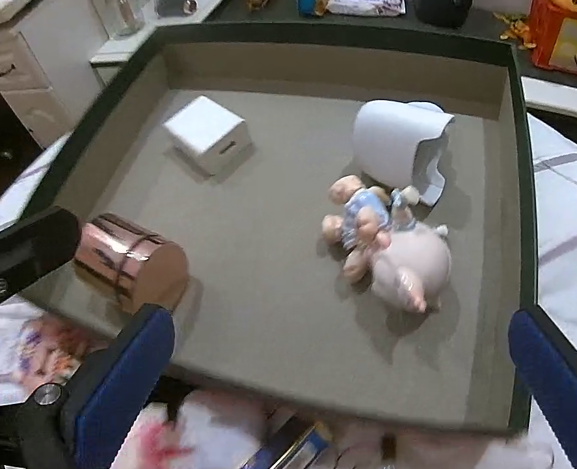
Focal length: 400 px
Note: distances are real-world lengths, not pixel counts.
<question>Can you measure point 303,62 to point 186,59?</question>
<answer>105 mm</answer>
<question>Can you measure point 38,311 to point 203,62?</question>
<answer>234 mm</answer>
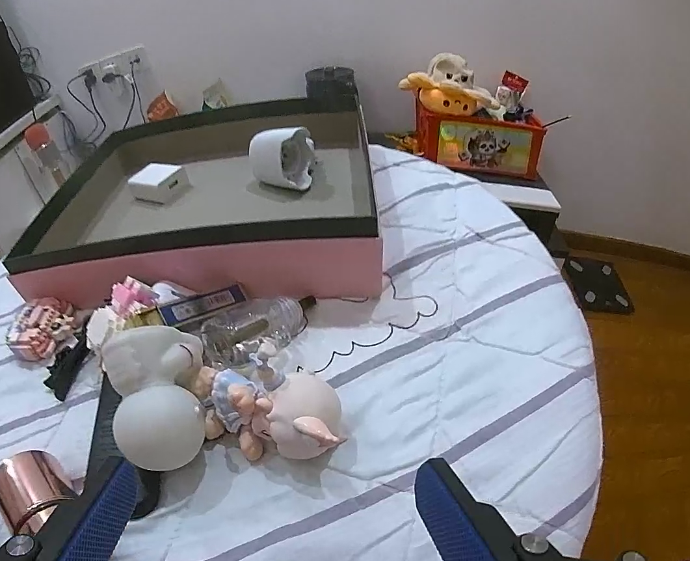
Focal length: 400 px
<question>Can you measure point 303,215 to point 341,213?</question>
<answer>31 mm</answer>
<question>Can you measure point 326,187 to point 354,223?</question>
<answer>144 mm</answer>
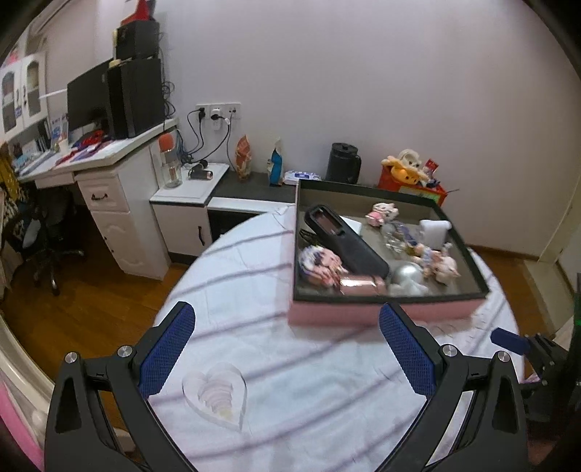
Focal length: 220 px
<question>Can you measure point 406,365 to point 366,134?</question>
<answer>1183 mm</answer>
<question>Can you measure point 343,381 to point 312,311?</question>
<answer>84 mm</answer>
